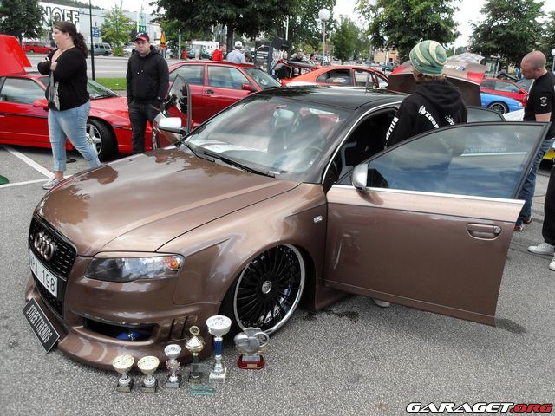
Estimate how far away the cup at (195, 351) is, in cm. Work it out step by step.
Edges: (195, 325), (192, 382)
True span: about 28.7 cm
Apparent span = sqrt((195 - 192)^2 + (382 - 325)^2) = 57 px
Focal length: about 450 px
Depth = focal length * true span / apparent span = 450 * 28.7 / 57 = 226.6 cm
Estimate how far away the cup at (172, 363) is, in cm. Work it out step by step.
Edges: (172, 343), (172, 388)
True span: about 22.0 cm
Apparent span = 388 - 343 = 45 px
Depth = focal length * true span / apparent span = 450 * 22.0 / 45 = 220.0 cm
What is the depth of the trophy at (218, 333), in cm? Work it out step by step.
Edges: (218, 315), (218, 381)
True span: about 33.2 cm
Apparent span = 381 - 315 = 66 px
Depth = focal length * true span / apparent span = 450 * 33.2 / 66 = 226.4 cm
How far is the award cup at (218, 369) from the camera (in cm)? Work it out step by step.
Edges: (218, 315), (218, 381)
True span: about 33.2 cm
Apparent span = 381 - 315 = 66 px
Depth = focal length * true span / apparent span = 450 * 33.2 / 66 = 226.4 cm
